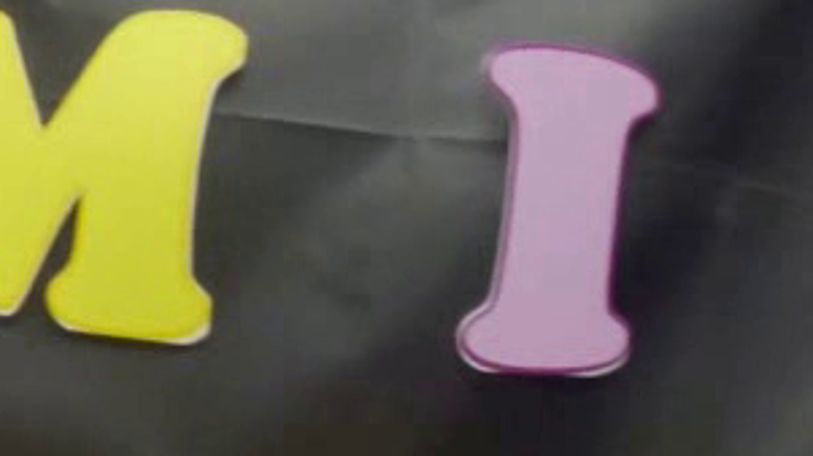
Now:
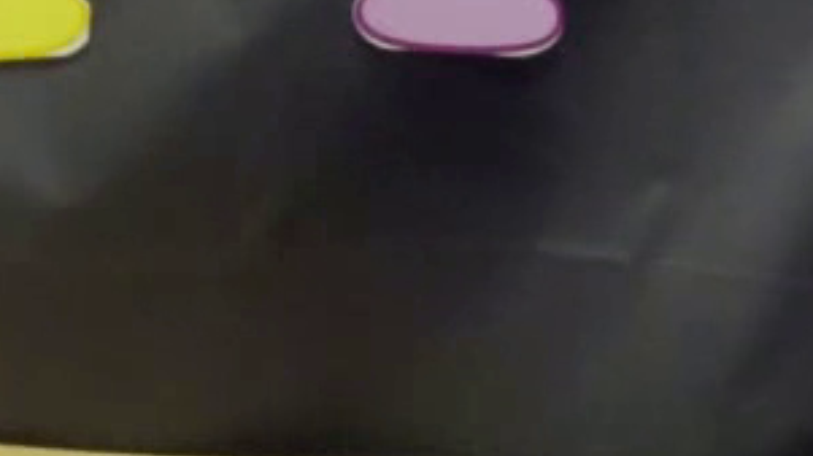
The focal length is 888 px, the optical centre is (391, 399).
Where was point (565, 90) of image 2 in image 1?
[621, 391]
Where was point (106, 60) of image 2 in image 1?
[222, 355]
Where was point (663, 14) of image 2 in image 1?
[706, 319]
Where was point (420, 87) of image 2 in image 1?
[500, 392]
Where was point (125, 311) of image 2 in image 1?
out of view
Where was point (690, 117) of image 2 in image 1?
[723, 412]
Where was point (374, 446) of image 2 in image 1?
out of view
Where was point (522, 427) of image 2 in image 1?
out of view
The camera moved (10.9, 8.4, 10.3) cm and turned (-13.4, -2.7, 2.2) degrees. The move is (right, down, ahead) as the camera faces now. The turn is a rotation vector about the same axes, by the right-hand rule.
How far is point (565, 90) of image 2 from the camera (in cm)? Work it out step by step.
In image 1: (621, 391)
Lens distortion: too large to triangulate
Estimated depth ~ 68.7 cm
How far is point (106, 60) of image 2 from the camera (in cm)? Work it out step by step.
In image 1: (222, 355)
Lens distortion: too large to triangulate
Estimated depth ~ 65.0 cm
